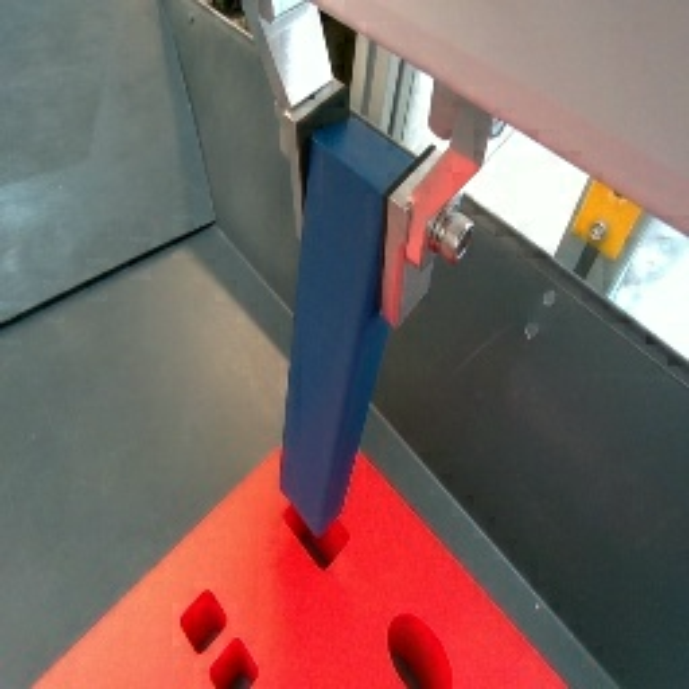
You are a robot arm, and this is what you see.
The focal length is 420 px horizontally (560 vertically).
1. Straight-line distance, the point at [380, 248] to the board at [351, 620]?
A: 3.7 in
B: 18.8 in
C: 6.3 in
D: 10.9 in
C
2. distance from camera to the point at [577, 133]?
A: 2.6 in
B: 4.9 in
A
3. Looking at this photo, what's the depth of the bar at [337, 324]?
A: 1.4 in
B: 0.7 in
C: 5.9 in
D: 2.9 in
C
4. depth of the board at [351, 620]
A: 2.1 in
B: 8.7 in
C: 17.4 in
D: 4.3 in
B
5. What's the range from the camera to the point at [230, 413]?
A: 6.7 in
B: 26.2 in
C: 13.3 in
C
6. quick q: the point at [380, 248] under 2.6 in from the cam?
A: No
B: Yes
A
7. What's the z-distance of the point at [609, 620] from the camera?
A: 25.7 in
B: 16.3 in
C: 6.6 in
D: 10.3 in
D
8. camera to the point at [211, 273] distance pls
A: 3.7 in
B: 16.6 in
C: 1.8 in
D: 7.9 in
B
